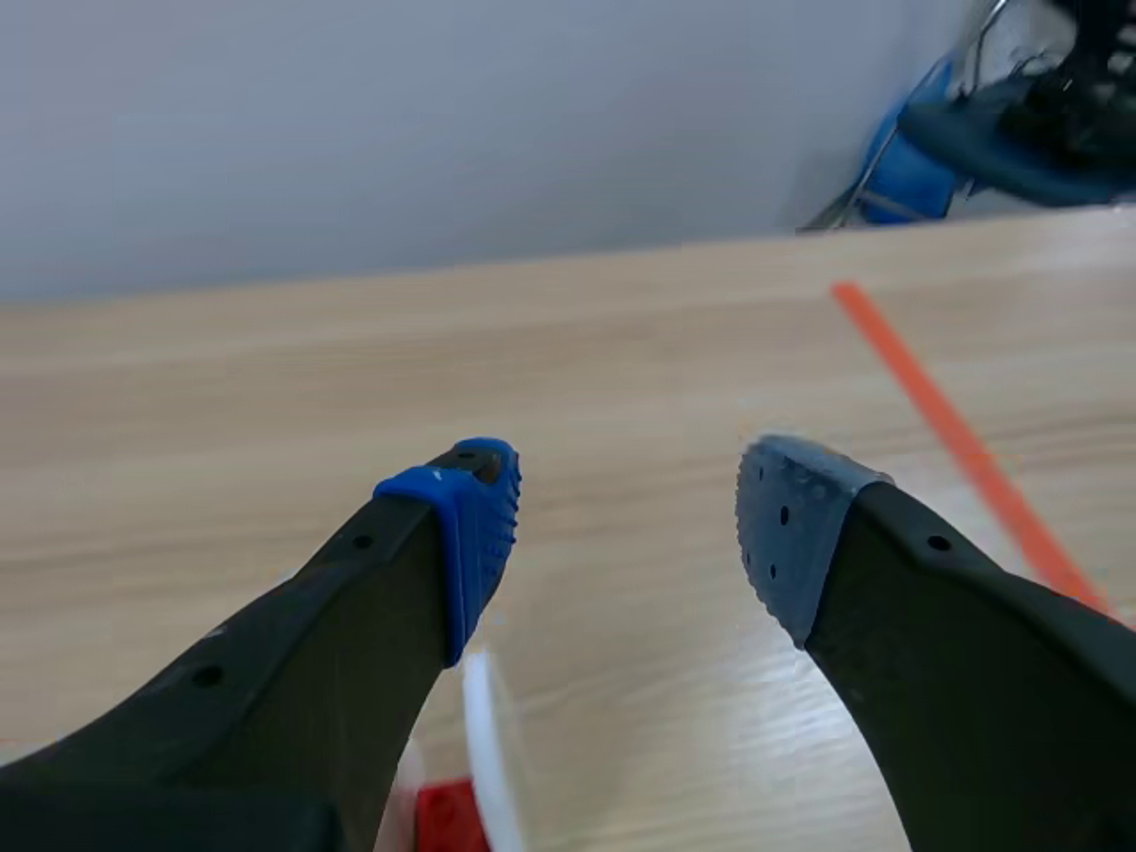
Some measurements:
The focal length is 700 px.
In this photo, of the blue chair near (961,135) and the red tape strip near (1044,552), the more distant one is the blue chair.
